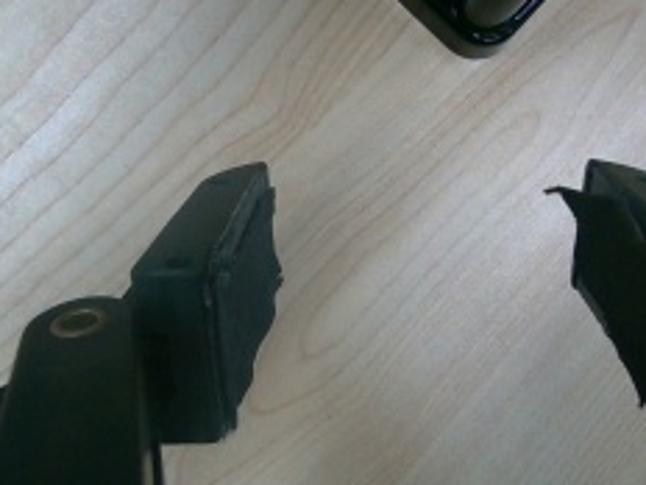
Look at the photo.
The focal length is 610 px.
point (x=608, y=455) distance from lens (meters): 0.183
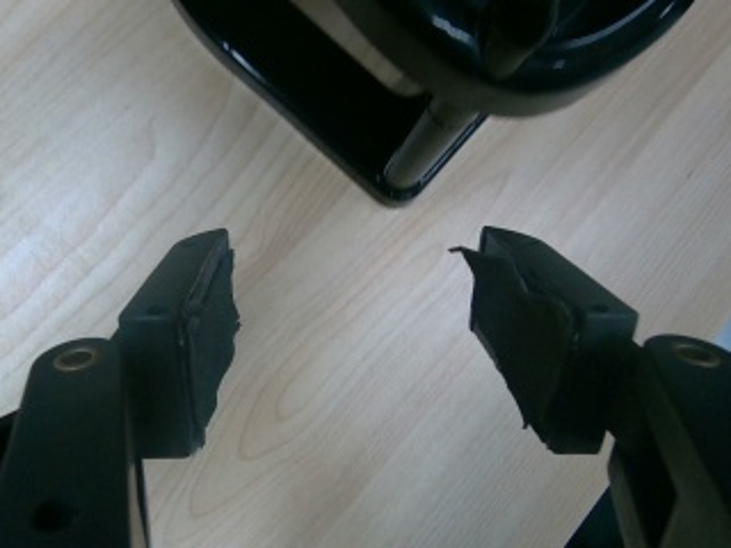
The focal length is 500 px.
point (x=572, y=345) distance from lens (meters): 0.078
